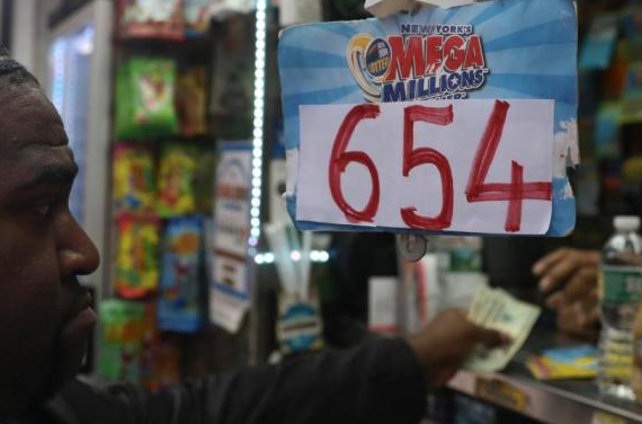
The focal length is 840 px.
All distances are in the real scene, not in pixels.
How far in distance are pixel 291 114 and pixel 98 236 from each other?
109 inches

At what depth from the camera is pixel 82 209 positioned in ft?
11.7

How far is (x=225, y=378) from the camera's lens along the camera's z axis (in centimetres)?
155

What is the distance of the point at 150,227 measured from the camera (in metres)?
3.32

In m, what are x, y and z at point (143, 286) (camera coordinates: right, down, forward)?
(-0.70, 0.29, 3.26)

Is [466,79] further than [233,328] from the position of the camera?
No

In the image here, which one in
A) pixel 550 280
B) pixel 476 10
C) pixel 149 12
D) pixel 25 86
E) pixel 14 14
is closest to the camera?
pixel 476 10

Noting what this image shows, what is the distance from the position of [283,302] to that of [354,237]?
26 centimetres

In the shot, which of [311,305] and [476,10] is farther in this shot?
[311,305]

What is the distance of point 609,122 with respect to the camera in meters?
3.01

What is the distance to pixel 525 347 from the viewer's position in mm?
1762

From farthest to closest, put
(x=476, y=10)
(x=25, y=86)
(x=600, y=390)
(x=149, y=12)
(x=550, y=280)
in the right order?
(x=149, y=12) → (x=550, y=280) → (x=600, y=390) → (x=25, y=86) → (x=476, y=10)

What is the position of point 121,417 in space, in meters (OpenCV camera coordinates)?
(-0.33, 0.34, 1.38)

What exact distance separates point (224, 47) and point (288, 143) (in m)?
2.22

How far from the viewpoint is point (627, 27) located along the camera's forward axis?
9.81ft

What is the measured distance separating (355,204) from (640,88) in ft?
7.81

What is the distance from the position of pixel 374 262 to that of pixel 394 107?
139cm

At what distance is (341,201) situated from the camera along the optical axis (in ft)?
2.70

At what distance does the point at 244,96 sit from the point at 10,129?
197 centimetres

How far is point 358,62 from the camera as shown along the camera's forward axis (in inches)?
31.9

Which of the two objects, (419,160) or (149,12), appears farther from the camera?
(149,12)

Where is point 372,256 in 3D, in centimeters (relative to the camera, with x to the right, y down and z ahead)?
(13, 11, 215)

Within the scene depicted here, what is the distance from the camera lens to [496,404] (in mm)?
1724
